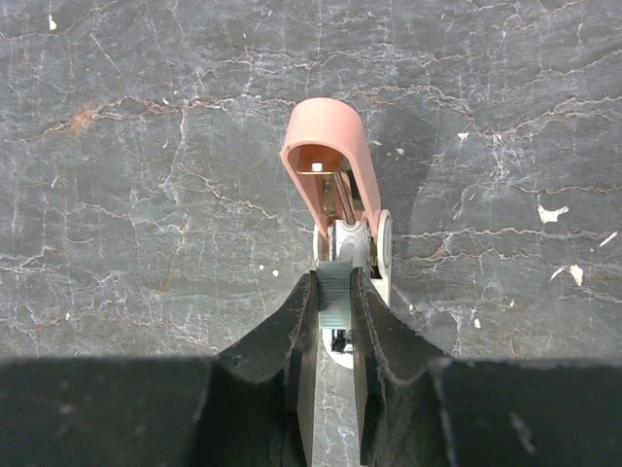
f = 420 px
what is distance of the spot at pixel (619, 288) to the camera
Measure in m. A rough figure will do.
Maybe 0.15 m.
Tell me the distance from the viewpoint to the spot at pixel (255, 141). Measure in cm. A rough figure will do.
It's roughly 20 cm from the lens.
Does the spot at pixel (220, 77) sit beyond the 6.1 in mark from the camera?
Yes.
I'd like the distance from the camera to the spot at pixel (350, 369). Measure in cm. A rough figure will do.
About 18 cm.
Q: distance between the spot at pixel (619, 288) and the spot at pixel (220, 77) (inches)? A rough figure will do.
approx 8 in
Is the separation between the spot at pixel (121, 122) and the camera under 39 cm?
Yes.
